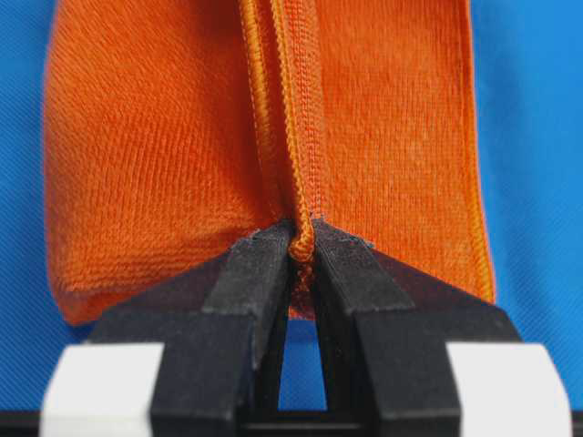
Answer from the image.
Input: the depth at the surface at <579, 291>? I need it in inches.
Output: ~8.0 inches
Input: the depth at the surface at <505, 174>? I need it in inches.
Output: ~8.5 inches
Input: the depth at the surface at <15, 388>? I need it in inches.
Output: ~7.8 inches
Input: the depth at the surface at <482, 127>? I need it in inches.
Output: ~8.8 inches
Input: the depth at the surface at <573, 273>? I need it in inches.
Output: ~8.1 inches
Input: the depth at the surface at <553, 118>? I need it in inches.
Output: ~8.8 inches
